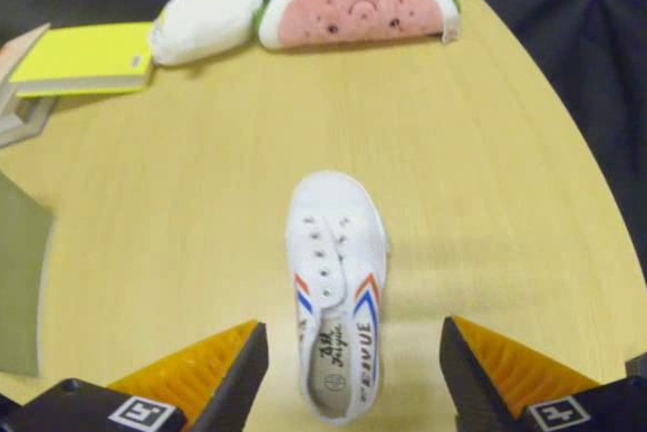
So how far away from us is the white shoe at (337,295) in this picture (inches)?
9.1 inches.
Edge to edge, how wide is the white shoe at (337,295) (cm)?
5.9 centimetres.
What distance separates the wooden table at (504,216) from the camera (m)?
0.306 metres.
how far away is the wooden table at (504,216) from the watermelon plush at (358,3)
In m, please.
0.348 metres.
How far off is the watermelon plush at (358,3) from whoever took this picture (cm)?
41.7 centimetres.
